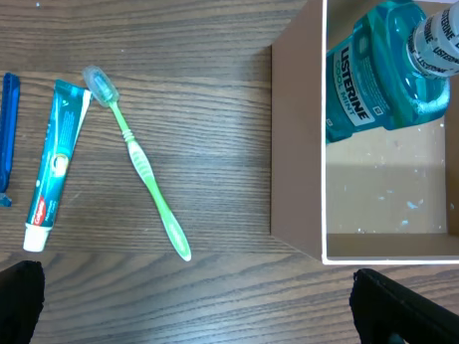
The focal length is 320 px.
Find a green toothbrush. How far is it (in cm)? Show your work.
Pixel: (103, 89)
Opposite edges: (91, 66), (190, 254)
Span in the image = sqrt((190 - 91)^2 + (254 - 66)^2) = 212 px
Physical span: about 18.4 cm
Distance from the camera = focal length * physical span / span in the image = 320 * 18.4 / 212 = 27.8 cm
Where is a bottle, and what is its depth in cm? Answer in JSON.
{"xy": [392, 65], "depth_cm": 18.6}
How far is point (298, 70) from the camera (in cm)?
24.0
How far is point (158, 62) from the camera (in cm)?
30.0
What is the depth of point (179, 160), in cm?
29.8
